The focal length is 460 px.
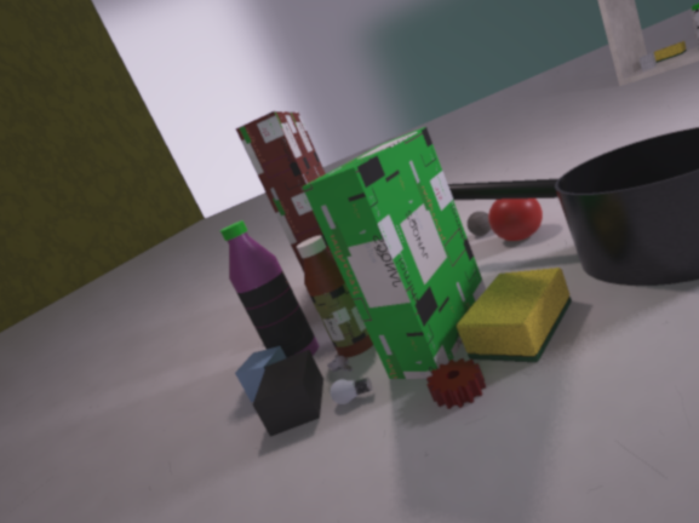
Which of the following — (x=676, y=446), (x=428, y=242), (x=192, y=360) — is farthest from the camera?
(x=192, y=360)

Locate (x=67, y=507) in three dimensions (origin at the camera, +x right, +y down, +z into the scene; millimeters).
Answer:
(-293, 256, 480)

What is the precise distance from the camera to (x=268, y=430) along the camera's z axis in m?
0.44

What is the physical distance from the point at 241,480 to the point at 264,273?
0.742ft

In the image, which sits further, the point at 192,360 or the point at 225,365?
the point at 192,360

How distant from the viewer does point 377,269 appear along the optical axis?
1.303 feet

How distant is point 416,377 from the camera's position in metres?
0.43

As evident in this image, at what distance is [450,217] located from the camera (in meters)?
0.48

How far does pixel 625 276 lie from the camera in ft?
1.40

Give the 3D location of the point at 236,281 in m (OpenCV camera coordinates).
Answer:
(-0.133, 0.023, 0.544)

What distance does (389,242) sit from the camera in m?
0.39

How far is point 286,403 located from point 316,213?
18.2 cm

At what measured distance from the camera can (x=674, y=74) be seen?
1375 mm

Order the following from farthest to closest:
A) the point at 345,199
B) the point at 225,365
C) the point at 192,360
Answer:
1. the point at 192,360
2. the point at 225,365
3. the point at 345,199

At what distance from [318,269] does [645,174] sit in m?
0.39

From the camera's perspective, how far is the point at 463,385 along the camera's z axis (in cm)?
36.5

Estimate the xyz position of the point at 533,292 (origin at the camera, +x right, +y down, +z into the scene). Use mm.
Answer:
(166, 28, 412)

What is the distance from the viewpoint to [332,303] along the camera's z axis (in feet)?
1.67

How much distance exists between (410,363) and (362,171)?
183mm

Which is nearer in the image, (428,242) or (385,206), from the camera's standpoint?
(385,206)

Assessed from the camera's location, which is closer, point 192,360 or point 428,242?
point 428,242

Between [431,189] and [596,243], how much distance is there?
0.17 meters

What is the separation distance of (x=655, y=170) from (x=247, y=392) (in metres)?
0.53
